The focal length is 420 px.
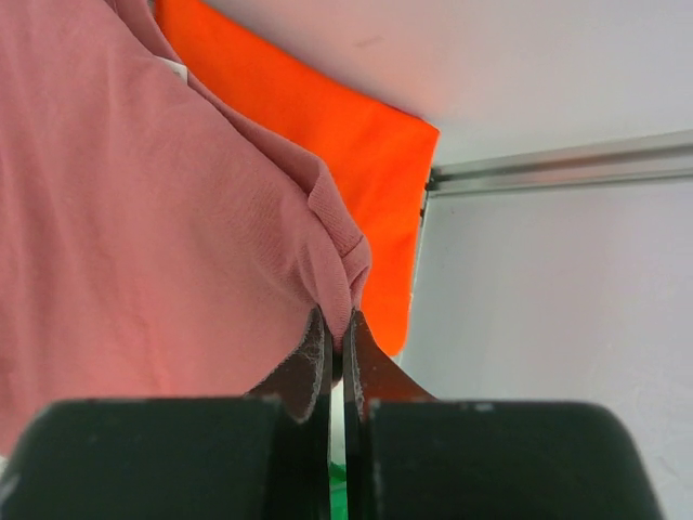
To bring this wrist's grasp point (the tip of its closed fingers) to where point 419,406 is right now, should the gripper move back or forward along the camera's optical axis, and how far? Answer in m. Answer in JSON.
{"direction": "back", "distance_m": 0.115}

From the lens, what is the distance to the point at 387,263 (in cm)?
33.9

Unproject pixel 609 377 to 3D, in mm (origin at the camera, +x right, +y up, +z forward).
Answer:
(210, -92, 332)

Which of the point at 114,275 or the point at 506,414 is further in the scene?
the point at 114,275

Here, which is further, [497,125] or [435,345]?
[435,345]

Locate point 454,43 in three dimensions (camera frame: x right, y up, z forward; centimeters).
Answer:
(6.6, 13.0, 25.2)

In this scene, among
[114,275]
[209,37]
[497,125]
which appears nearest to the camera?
[114,275]

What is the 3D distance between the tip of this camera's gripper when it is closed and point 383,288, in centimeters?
19.1

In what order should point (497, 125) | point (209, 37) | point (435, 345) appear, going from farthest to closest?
point (435, 345), point (497, 125), point (209, 37)

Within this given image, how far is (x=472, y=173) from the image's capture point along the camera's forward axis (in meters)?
0.45

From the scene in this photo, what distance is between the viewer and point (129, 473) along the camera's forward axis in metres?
0.03

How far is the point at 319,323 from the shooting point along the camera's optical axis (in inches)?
5.06

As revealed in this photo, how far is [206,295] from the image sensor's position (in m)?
0.18

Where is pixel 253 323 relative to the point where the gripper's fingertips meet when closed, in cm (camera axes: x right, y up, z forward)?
(-3.5, -0.5, 2.5)

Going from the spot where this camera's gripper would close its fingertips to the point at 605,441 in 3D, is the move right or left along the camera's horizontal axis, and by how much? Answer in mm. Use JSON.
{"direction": "right", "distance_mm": 22}

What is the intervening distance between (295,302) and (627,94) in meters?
0.26

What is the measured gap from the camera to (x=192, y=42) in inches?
9.06

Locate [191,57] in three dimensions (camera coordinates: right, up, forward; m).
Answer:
(-0.084, 0.111, 0.230)

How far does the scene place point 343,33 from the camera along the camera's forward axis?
264 millimetres

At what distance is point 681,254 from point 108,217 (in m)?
0.38

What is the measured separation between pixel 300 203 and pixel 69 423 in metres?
0.13

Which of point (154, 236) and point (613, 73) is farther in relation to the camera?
point (613, 73)

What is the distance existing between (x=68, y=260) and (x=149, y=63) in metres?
0.10

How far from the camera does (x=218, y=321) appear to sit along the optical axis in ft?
0.60

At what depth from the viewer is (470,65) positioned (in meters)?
0.27

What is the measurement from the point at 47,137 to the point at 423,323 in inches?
14.99
